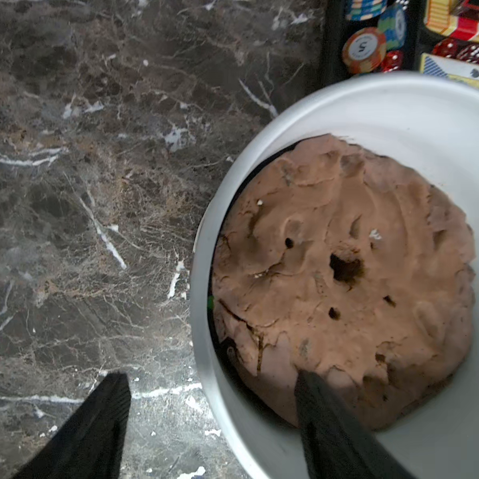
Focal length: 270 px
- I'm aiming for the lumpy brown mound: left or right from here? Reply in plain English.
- The lumpy brown mound is positioned to the gripper's right.
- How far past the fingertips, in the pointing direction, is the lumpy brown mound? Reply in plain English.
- Ignoring sideways offset, the lumpy brown mound is ahead of the fingertips along the tool axis by 8.2 cm.
